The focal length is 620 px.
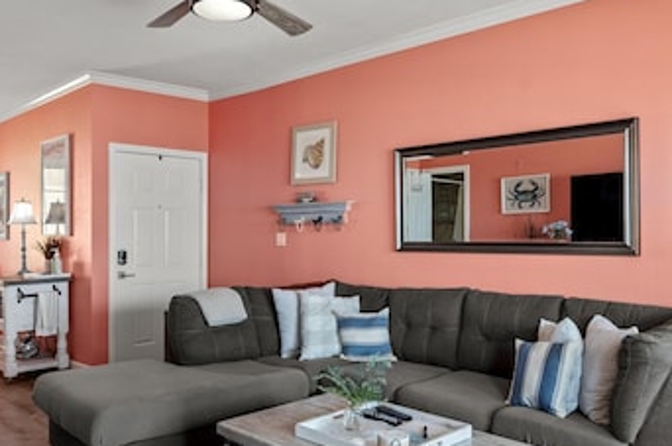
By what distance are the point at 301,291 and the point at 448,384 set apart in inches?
51.9

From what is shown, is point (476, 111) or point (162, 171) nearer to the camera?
point (476, 111)

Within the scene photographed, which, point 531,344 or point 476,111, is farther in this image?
point 476,111

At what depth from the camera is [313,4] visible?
370cm

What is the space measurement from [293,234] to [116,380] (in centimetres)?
229

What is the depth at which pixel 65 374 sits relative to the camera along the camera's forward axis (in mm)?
3163

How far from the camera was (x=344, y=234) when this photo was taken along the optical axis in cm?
474

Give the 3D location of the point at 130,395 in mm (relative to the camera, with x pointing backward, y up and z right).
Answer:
(-2869, -832, -989)

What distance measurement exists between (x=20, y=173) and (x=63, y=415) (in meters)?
4.20

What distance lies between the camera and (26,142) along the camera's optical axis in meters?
6.19

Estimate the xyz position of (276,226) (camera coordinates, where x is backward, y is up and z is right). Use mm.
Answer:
(-5284, -39, -527)

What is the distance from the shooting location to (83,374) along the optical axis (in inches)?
126

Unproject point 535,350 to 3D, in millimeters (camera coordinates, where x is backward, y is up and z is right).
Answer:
(-2872, -590, 908)

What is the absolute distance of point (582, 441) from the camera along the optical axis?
2531mm

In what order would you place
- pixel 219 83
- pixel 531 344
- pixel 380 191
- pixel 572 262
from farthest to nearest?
pixel 219 83 > pixel 380 191 > pixel 572 262 > pixel 531 344

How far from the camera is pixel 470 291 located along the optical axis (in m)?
3.77

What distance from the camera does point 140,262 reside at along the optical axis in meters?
5.38

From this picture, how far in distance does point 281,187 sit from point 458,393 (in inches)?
107

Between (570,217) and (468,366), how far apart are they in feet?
3.36

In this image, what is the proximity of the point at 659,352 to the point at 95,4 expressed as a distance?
339cm

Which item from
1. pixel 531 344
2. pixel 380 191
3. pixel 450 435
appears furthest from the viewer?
pixel 380 191

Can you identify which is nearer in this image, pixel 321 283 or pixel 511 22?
pixel 511 22

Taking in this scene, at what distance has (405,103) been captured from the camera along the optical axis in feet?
14.3
